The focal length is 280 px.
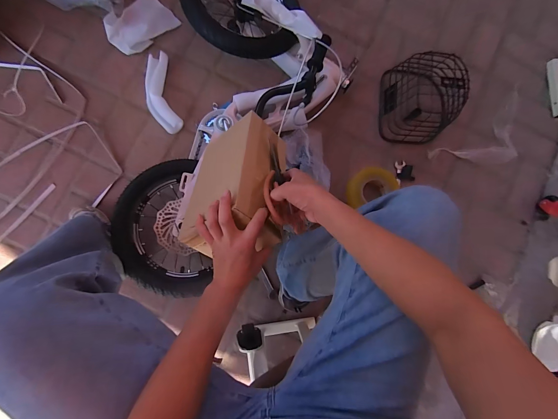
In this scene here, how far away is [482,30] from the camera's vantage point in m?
0.874

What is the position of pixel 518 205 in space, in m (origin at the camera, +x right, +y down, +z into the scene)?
(0.747, -0.013, 0.866)

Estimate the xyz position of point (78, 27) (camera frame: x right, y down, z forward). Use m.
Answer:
(-0.588, -0.532, 0.813)

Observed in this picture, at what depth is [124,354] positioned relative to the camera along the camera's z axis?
35.4 cm

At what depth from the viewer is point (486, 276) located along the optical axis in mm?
828

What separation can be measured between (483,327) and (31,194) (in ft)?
3.361

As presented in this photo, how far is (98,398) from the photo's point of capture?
0.317 meters

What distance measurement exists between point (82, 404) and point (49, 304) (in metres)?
0.117

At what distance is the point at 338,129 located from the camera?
846 millimetres

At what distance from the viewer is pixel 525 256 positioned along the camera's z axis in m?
0.852

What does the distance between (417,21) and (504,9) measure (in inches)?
10.75

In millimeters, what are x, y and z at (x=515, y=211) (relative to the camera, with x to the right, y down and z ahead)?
(739, 7, 867)

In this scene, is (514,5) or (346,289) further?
(514,5)

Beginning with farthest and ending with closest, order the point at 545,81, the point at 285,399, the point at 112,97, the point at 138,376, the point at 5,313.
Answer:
the point at 545,81, the point at 112,97, the point at 285,399, the point at 138,376, the point at 5,313

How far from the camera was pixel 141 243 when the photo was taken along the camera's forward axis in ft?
2.229

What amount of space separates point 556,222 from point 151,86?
49.82 inches

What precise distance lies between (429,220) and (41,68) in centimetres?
105.4

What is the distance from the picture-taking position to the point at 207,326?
1.270 feet

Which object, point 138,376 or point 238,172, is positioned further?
point 238,172

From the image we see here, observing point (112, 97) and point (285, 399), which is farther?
point (112, 97)

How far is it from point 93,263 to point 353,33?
0.914m

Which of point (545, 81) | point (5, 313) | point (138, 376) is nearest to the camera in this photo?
point (5, 313)

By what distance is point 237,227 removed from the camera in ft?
1.392
